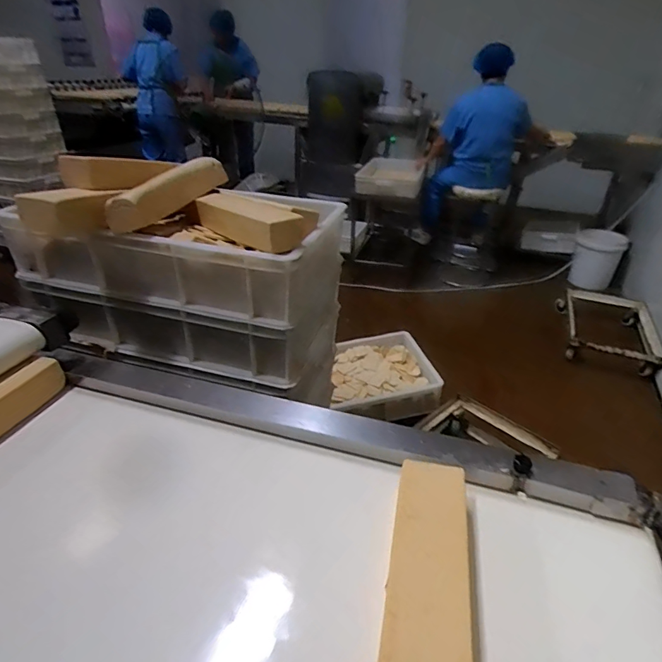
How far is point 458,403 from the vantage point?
1742 millimetres

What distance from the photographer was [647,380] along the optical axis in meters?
2.177

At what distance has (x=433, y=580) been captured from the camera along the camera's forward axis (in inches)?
16.65

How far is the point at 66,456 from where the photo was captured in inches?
25.42

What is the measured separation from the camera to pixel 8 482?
0.598 m

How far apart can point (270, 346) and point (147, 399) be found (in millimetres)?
250

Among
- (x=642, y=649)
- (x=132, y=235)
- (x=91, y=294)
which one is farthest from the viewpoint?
(x=91, y=294)

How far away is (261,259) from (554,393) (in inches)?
77.17

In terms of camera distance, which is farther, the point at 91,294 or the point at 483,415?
the point at 483,415

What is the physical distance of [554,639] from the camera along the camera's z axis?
0.443 m

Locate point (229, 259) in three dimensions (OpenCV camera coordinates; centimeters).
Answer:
(-18.5, -12.9, 79.2)

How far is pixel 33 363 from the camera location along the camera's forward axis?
28.58 inches

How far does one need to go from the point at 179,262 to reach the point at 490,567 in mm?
698

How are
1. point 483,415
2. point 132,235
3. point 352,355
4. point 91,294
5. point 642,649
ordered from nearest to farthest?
point 642,649, point 132,235, point 91,294, point 483,415, point 352,355

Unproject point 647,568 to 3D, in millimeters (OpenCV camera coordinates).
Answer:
(355, 267, 487)

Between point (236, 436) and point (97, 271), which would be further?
point (97, 271)

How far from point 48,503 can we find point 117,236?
18.39 inches

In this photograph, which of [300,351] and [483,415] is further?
[483,415]

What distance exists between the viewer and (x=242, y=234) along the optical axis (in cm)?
86.2

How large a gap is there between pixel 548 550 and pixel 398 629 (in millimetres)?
242

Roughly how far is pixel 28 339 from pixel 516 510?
0.814 m

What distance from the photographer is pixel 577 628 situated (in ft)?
1.487

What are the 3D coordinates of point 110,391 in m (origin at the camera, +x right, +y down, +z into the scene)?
(-0.377, 0.103, 0.741)
